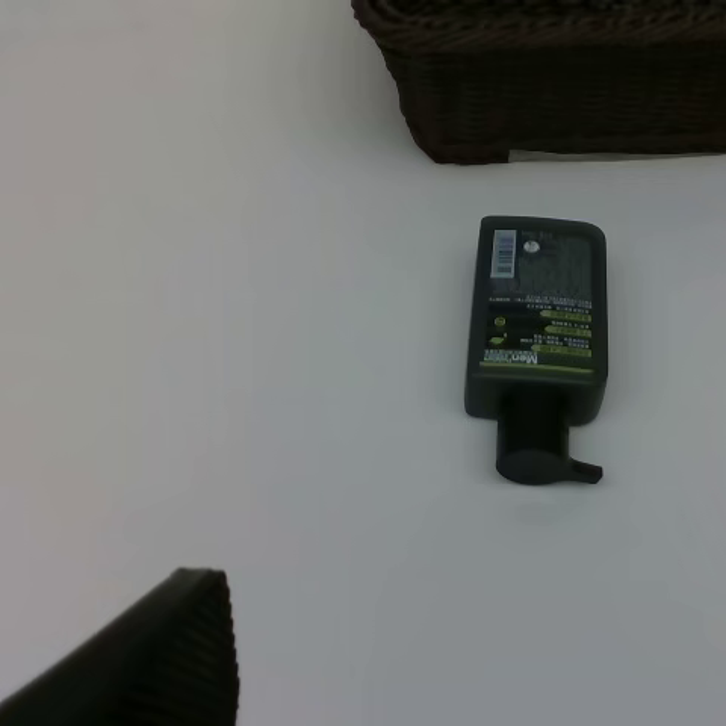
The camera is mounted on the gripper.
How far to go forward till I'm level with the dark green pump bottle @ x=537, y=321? About 0.29 meters
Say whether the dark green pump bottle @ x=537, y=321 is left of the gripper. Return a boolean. False
